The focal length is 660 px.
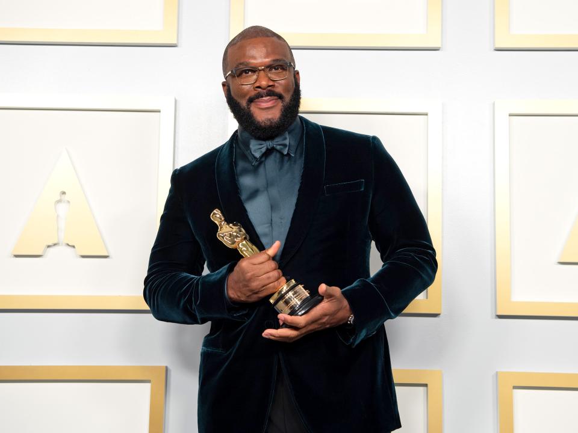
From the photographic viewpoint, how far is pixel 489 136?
2.42m

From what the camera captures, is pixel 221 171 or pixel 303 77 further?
pixel 303 77

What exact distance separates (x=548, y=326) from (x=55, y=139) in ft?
6.33

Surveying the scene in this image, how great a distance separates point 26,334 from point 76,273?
0.28 metres

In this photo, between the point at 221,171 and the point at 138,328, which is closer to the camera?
the point at 221,171

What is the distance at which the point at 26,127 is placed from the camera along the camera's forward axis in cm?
247

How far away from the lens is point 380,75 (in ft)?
8.01

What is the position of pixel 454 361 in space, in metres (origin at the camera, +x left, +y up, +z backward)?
(-0.59, -0.52, -2.34)

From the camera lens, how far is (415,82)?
7.98 feet

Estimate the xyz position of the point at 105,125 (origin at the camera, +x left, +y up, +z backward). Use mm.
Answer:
(685, 341, -2456)

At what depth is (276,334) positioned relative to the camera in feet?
4.62

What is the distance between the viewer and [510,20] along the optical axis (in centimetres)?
244

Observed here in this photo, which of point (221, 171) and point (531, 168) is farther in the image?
point (531, 168)

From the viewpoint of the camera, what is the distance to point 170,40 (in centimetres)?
245

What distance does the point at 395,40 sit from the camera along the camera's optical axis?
242cm

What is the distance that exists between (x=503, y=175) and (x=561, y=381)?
76 centimetres

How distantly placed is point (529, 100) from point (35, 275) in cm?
192

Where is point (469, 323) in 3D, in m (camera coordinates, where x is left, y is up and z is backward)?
(-0.65, -0.38, -2.36)

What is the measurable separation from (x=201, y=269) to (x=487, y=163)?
1158 mm

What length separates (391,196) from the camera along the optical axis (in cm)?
165

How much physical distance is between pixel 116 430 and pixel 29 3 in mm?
1634
